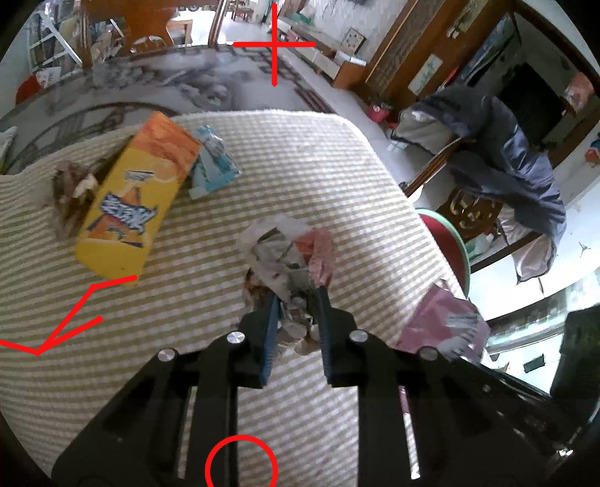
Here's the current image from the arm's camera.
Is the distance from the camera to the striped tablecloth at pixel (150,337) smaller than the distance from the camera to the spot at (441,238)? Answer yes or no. Yes
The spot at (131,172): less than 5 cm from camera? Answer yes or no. No
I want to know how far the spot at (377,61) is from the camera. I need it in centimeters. 181.0
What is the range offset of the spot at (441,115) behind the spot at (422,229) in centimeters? 18.1
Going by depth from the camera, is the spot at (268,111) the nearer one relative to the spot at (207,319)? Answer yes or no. No
